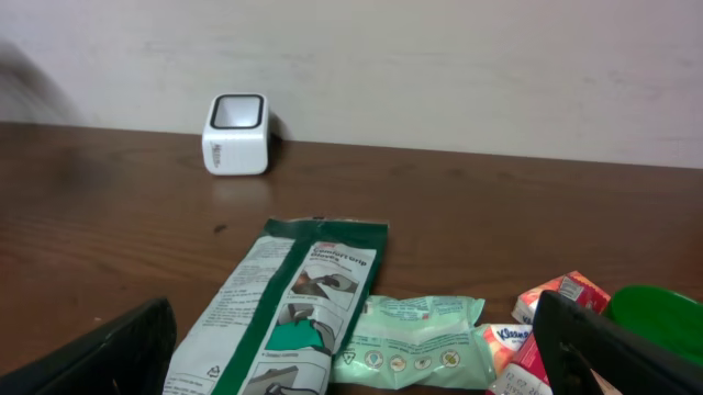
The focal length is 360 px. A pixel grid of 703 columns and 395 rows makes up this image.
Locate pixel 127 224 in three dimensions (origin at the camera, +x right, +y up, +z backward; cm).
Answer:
(-25.3, -3.3, -40.6)

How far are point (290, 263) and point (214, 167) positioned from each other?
0.252 meters

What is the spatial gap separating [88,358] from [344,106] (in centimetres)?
55.8

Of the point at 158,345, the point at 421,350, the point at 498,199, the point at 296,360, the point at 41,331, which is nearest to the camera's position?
the point at 158,345

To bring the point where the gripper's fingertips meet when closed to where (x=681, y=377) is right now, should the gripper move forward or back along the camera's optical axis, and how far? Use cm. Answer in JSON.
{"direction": "back", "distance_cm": 3.9}

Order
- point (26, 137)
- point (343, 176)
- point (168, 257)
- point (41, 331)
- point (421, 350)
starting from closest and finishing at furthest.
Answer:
point (421, 350), point (41, 331), point (168, 257), point (343, 176), point (26, 137)

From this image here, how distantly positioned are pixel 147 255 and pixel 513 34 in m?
0.551

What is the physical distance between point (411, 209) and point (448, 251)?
0.086m

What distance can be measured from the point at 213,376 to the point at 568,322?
229 millimetres

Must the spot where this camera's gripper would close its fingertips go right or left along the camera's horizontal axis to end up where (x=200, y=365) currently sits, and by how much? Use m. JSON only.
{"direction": "left", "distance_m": 0.102}

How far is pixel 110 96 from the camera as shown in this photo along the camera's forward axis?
63.2cm

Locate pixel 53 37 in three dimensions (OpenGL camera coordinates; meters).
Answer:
(-0.492, 0.264, -0.589)

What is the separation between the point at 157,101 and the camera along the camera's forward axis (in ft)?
2.057

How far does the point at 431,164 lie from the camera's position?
0.568m

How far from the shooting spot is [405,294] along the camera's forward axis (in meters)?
0.328

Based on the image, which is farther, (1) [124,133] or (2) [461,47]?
(1) [124,133]

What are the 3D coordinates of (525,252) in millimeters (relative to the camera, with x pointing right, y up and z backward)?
(193, -62, -386)

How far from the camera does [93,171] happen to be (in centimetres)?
51.1

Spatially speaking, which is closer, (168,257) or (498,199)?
(168,257)

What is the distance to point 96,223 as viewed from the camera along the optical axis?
0.406 metres

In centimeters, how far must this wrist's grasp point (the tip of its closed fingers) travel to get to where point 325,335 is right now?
16.2

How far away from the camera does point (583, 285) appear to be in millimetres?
294

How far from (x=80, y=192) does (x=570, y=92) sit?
2.332 ft

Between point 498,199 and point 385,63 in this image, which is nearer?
point 498,199

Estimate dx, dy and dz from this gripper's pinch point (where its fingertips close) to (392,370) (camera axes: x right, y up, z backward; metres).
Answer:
(0.031, -0.086, -0.151)

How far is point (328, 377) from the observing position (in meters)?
0.222

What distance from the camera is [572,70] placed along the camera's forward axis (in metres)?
0.524
